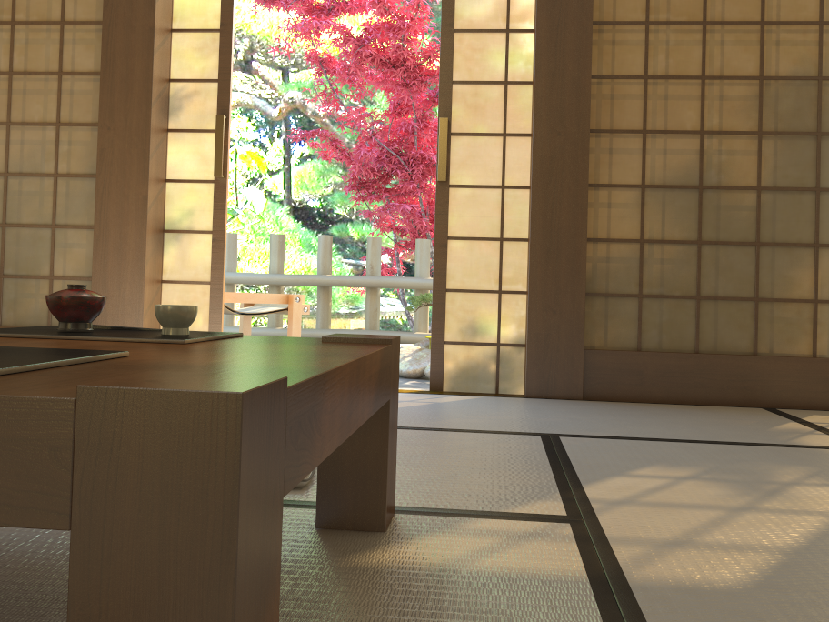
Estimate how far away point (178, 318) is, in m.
1.412
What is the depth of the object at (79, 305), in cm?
142.3
